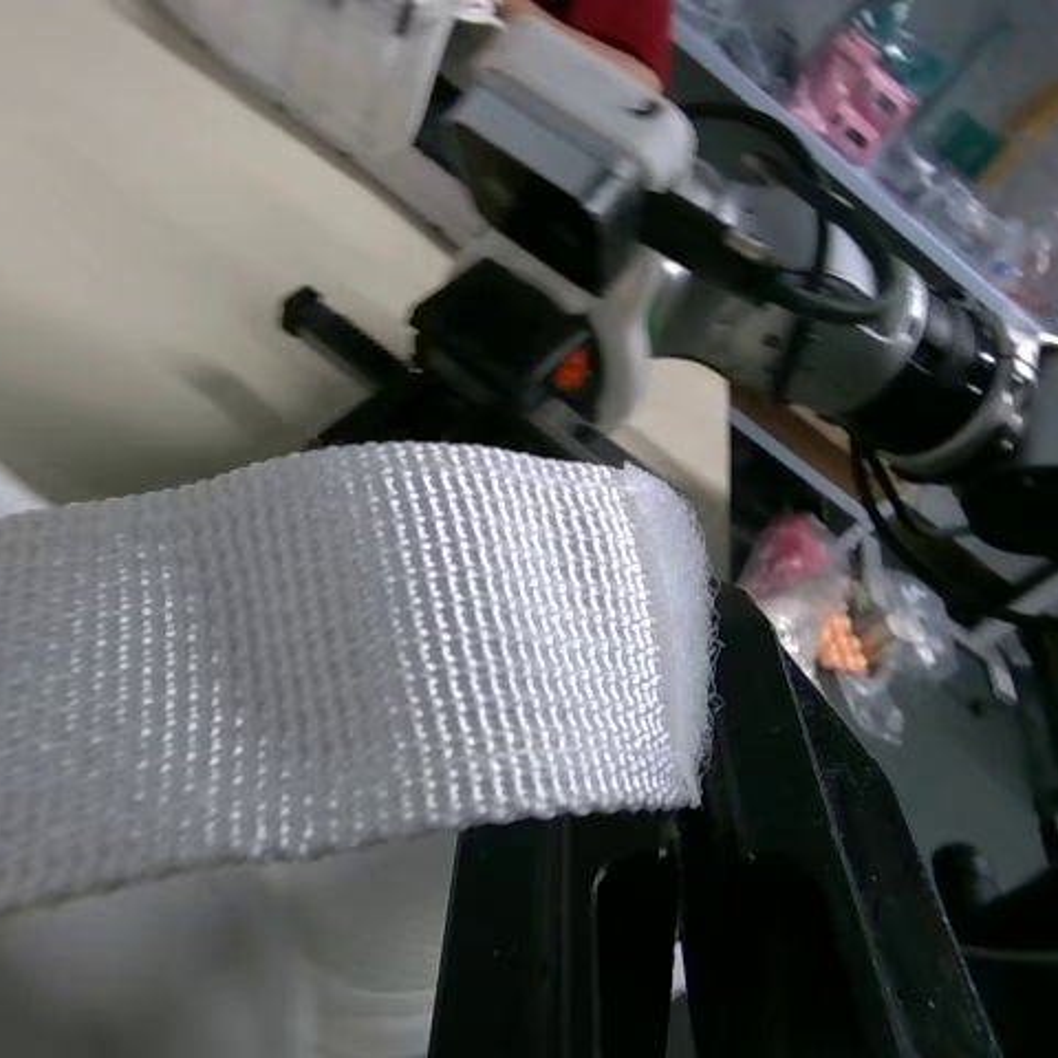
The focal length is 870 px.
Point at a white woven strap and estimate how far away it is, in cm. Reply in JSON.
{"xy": [340, 649], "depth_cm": 5.4}
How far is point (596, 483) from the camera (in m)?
0.064
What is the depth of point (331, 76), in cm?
35.1
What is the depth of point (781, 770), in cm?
6.4
